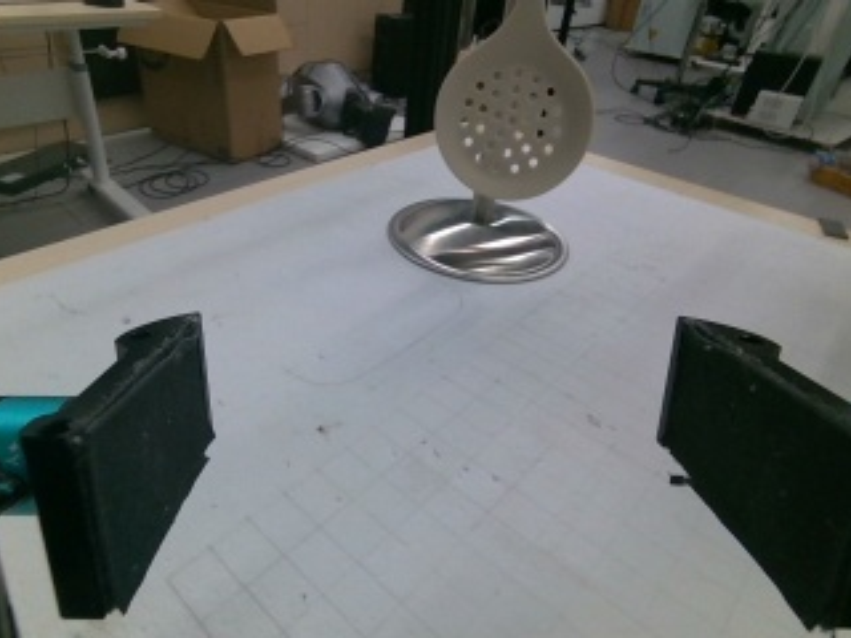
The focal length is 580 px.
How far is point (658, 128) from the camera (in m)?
3.018
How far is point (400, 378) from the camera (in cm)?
33.1
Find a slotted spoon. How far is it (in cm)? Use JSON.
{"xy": [511, 118], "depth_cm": 39.9}
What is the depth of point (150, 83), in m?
2.331
